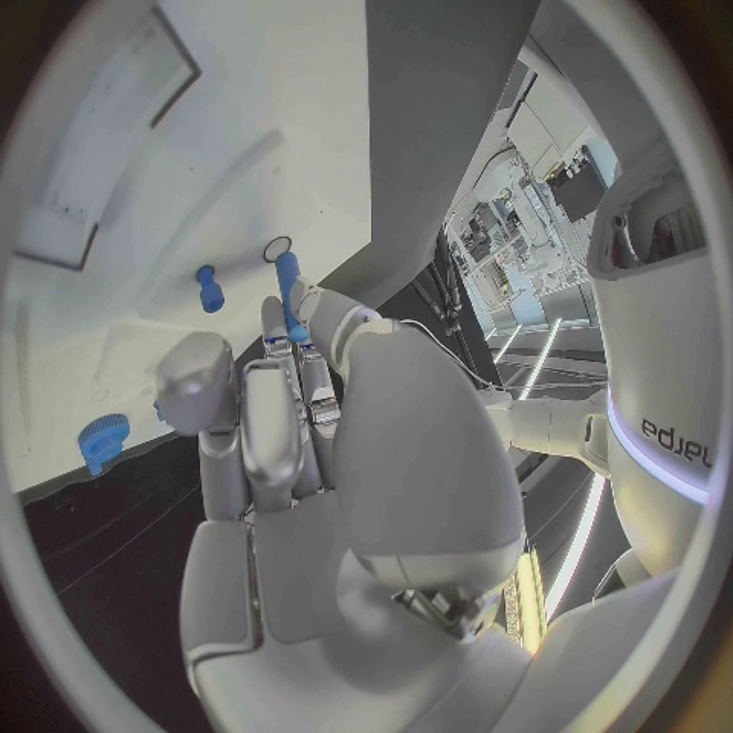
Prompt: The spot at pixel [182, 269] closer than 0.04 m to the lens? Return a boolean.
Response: false

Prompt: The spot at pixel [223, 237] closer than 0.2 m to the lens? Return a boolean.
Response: true

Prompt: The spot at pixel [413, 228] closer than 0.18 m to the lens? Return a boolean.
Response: false

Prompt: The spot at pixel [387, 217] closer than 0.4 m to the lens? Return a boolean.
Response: true

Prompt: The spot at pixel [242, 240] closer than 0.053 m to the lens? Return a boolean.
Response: false

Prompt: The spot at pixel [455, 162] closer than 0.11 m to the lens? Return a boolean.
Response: false

